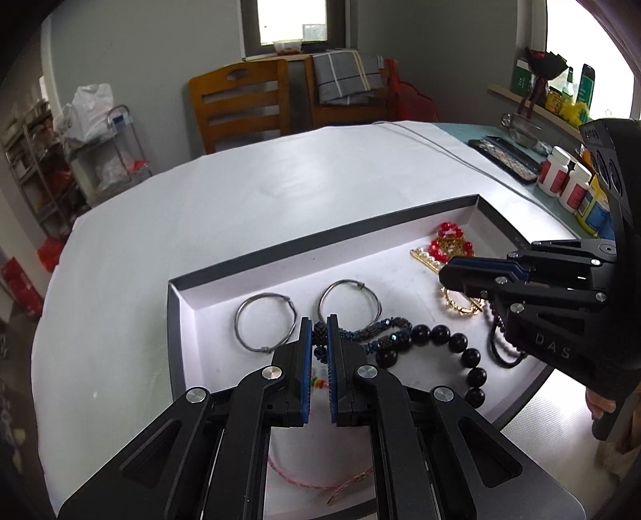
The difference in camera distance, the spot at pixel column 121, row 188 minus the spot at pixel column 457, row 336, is 21.8 inches.
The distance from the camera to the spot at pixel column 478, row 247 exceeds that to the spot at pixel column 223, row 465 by 7.1 inches.
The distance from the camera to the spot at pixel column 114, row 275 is 8.3 inches.
